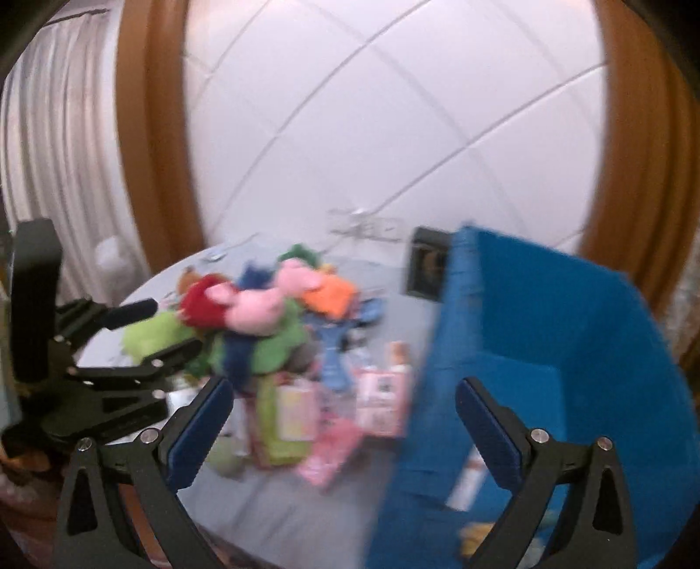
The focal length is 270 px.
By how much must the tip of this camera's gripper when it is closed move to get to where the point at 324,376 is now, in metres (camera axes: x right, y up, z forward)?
(-0.041, -0.115, 0.357)

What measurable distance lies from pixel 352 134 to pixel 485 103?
1.340ft

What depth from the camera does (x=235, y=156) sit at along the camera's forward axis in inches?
29.87

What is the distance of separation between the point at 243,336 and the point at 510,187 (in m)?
0.798

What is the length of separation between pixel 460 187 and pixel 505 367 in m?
0.523

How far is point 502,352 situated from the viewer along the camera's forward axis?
0.578 metres

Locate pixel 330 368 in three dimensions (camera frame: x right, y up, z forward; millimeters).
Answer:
(-29, -141, 505)

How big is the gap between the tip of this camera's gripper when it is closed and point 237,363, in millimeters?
342

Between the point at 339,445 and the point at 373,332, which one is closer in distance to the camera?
the point at 339,445

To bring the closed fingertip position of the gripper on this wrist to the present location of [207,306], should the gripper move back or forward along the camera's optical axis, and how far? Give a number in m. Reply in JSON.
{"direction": "forward", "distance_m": 0.276}

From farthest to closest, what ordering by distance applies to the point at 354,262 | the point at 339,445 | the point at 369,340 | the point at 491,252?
the point at 354,262 > the point at 369,340 > the point at 491,252 > the point at 339,445

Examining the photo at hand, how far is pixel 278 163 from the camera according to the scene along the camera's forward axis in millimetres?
761

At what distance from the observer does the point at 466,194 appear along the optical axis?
0.720 m

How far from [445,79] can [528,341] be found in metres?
0.720

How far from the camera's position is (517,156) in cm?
58.6

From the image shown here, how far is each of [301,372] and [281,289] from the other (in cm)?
17.1

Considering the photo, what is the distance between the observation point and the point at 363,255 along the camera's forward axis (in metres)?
0.908

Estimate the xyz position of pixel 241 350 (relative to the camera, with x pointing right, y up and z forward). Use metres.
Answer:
(-0.174, -0.093, 0.423)

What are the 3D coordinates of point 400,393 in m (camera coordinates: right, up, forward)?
(0.093, -0.166, 0.431)

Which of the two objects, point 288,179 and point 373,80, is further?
point 288,179

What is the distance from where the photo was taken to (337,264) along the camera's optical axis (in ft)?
3.038

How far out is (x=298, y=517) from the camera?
317mm

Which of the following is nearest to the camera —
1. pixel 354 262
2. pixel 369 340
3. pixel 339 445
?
pixel 339 445

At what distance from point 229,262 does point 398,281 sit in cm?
61.1

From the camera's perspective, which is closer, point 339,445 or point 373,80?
point 339,445

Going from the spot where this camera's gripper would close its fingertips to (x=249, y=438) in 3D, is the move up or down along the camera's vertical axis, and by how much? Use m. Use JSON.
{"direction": "down", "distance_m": 0.203}

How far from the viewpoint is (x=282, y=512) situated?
0.321 meters
